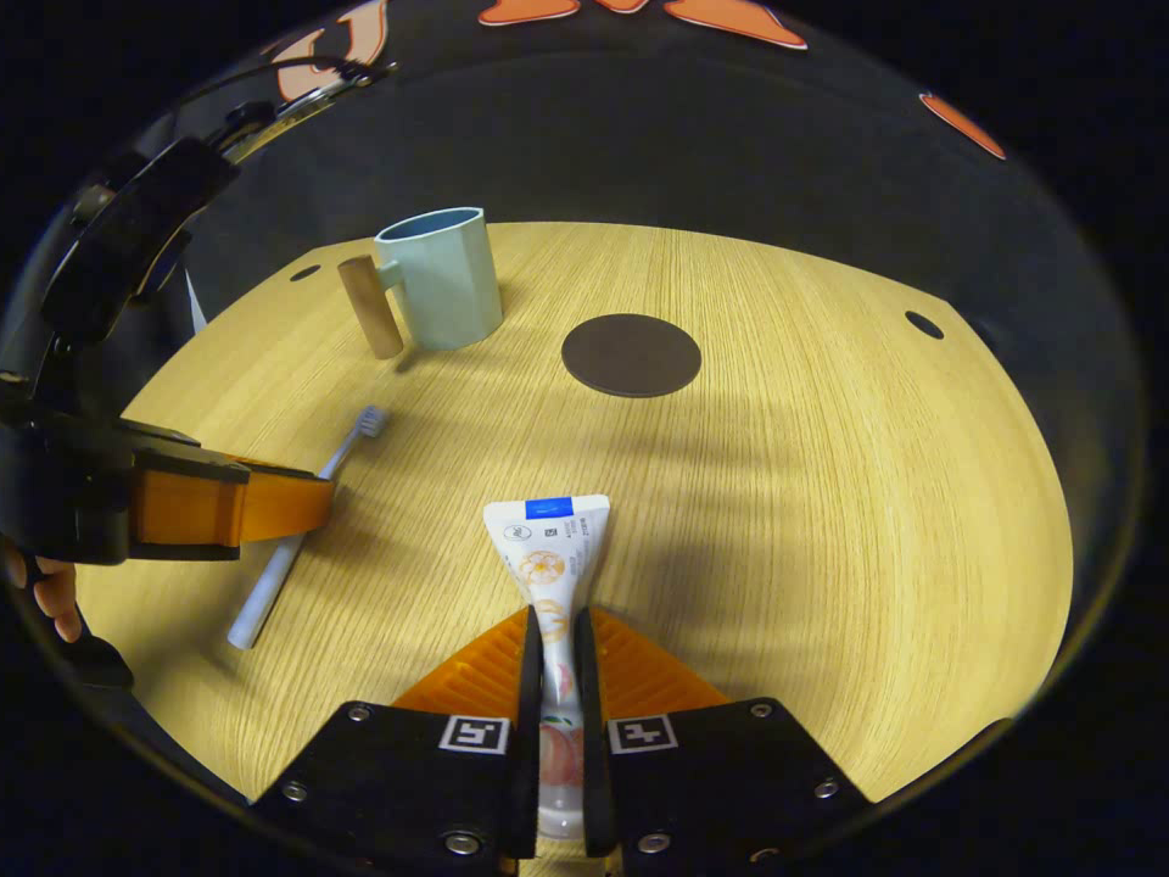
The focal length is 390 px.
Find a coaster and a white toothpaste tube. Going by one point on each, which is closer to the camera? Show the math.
Coaster: pixel (631, 355), depth: about 25.4 cm
White toothpaste tube: pixel (548, 547), depth: about 14.7 cm
Comparison: 14.7 < 25.4
Answer: white toothpaste tube
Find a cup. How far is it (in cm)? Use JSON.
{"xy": [438, 286], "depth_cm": 24.2}
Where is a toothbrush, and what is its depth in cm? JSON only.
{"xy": [270, 586], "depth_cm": 16.4}
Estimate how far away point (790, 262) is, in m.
0.35
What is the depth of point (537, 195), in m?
0.42
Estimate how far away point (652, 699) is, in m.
0.08
